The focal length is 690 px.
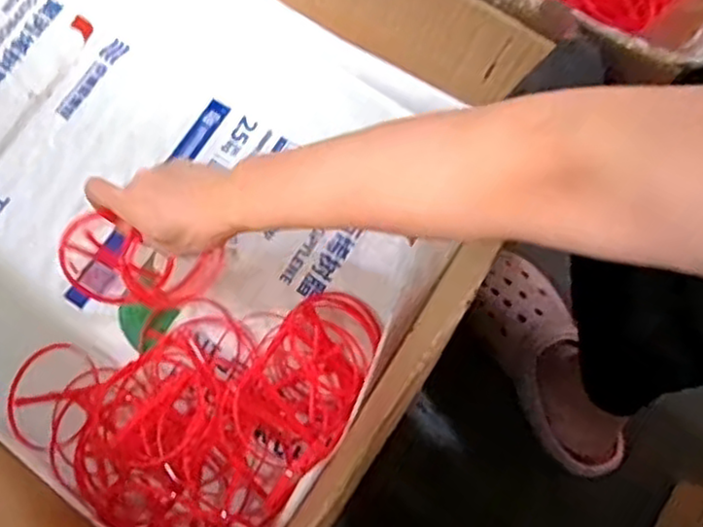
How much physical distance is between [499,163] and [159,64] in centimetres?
41.7

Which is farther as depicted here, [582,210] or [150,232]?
[150,232]

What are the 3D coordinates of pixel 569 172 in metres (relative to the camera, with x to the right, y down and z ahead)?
(0.103, -0.045, 0.352)

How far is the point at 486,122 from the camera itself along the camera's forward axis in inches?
14.38

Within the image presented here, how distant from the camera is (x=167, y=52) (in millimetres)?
654

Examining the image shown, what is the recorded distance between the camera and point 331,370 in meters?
0.599

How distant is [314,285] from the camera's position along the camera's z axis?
62.4cm

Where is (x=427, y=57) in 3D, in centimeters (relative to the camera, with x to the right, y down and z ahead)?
(6.1, -16.9, 56.9)

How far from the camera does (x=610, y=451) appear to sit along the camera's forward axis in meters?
0.746

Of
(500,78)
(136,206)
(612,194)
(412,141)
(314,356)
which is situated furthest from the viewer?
(314,356)

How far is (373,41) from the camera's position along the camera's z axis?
0.588 meters

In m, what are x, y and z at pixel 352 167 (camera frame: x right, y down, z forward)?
(0.000, -0.055, 0.396)

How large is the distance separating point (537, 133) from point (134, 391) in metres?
0.394

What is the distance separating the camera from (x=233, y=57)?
650mm

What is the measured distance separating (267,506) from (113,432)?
14.1 cm

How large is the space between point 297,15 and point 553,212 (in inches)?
14.16

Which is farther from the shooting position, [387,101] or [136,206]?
[387,101]

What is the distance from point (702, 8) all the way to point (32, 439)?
63.9 cm

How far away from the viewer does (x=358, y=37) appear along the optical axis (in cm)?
59.2

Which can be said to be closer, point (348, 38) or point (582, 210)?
point (582, 210)

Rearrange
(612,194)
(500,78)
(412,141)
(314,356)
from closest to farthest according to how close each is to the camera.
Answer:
1. (612,194)
2. (412,141)
3. (500,78)
4. (314,356)

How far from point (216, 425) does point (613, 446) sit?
16.05 inches

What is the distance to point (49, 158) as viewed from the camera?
619 mm
